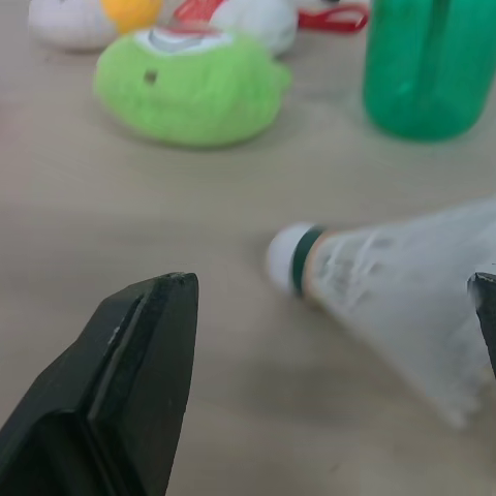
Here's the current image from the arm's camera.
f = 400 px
What's the actual width across the green toy?
2.2 in
How far back from the lens is the white lid at column 283, row 245?
5.7 in
How far away does the green toy sit from the point where this was shot?
7.5 in
Determine the length of the green toy.
3.8 in
So how far is the white lid at column 283, row 245 from the green toy at column 197, row 87?
3.8 in
